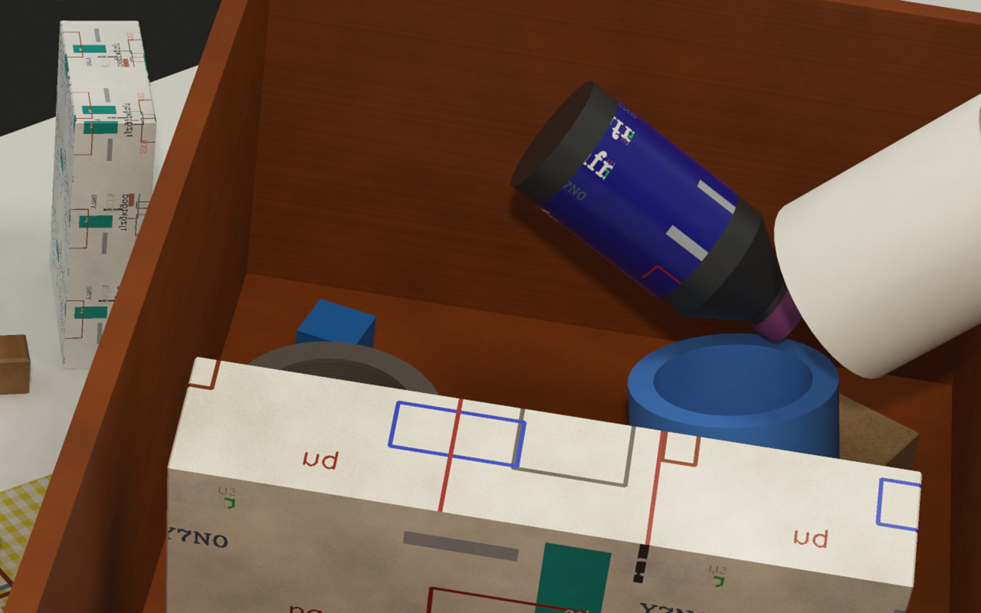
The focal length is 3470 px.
Operator: In the actual world, the bottle at (655,214) is how far from the box at (97,175) (m)? Use a full sentence.
Robot: The real-world distance between the bottle at (655,214) and the box at (97,175) is approximately 0.27 m.
Operator: At what distance from the camera does the bottle at (655,214) appear (m)? Use a full sentence.
Robot: The estimated depth of the bottle at (655,214) from the camera is 1.64 m.
Operator: Camera-to-box at (97,175) range (m)? Use a full sentence.
Robot: The distance from the camera to the box at (97,175) is 1.69 m.
Operator: Find the distance between pixel (47,68) and the camera. (Unit: m) Use a full sentence.
Robot: Pixel (47,68) sits 3.34 m from the camera.
Operator: I wonder if pixel (592,372) is further away from the camera than pixel (277,391). Yes or no?
Robot: Yes.
Operator: Camera-to-pixel (316,48) range (m)? Use a full sentence.
Robot: Looking through the camera, pixel (316,48) is about 1.75 m away.
